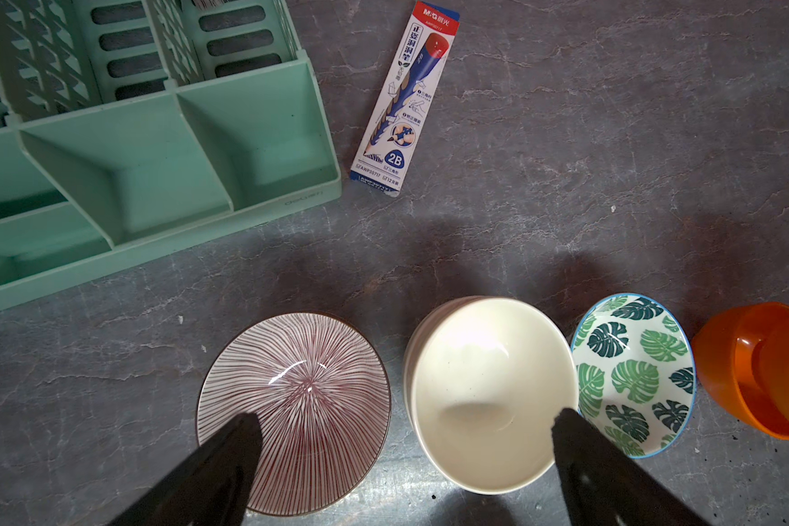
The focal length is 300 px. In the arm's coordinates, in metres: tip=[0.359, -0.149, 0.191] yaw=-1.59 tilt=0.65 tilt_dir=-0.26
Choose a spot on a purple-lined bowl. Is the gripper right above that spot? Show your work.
Purple-lined bowl: at (298, 406)
Spot straight below the gripper: (377, 362)
Gap right in the image: about -0.054 m
Gap up in the image: about -0.035 m
Image right, in the arm's axes = (cos(yaw), sin(yaw)) = (cos(-1.59), sin(-1.59)) = (-0.019, -1.000)
Image up, in the arm's axes = (-sin(yaw), cos(yaw)) = (1.000, -0.019)
Move = gap right * image right + gap up * image up = -0.054 * (-0.019, -1.000) + (-0.035) * (1.000, -0.019) = (-0.034, 0.055) m
Goal = tip + move = (0.359, -0.149) + (-0.034, 0.055) = (0.325, -0.094) m
Distance to move = sqrt((-0.034)^2 + 0.055^2) = 0.065 m
Lined up (within 0.02 m)? 0.065 >= 0.02, so no
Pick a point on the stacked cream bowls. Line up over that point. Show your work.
Stacked cream bowls: at (486, 393)
Spot straight below the gripper: (377, 362)
Gap right in the image: about 0.092 m
Gap up in the image: about -0.032 m
Image right, in the arm's axes = (cos(yaw), sin(yaw)) = (cos(-1.59), sin(-1.59)) = (-0.019, -1.000)
Image up, in the arm's axes = (-sin(yaw), cos(yaw)) = (1.000, -0.019)
Move = gap right * image right + gap up * image up = 0.092 * (-0.019, -1.000) + (-0.032) * (1.000, -0.019) = (-0.034, -0.091) m
Goal = tip + move = (0.359, -0.149) + (-0.034, -0.091) = (0.325, -0.240) m
Distance to move = sqrt((-0.034)^2 + (-0.091)^2) = 0.097 m
Lined up already (within 0.02 m)? 0.097 >= 0.02, so no
